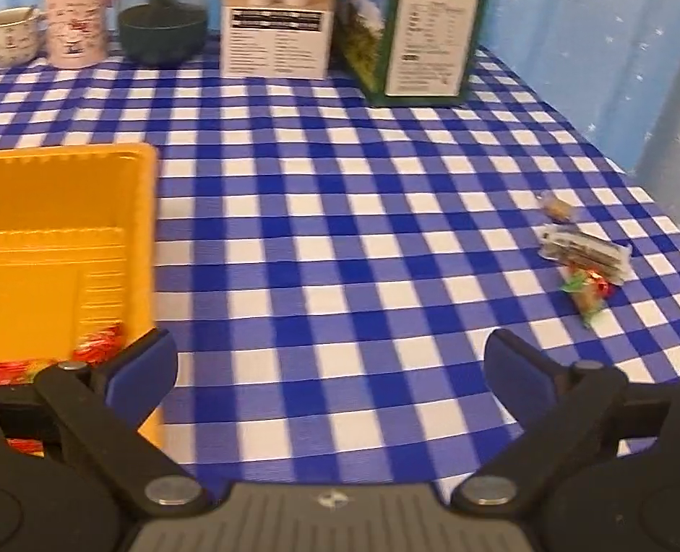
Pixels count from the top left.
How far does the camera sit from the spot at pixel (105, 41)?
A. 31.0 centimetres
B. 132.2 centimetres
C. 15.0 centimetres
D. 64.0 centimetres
D
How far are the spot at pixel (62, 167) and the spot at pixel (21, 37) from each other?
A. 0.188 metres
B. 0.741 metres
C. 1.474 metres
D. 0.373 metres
D
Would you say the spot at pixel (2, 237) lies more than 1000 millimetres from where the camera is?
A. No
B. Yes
A
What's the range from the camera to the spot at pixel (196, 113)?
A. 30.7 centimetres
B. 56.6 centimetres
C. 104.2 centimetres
B
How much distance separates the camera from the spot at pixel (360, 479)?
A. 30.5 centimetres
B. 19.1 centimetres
A
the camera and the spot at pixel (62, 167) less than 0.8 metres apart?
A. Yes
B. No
A
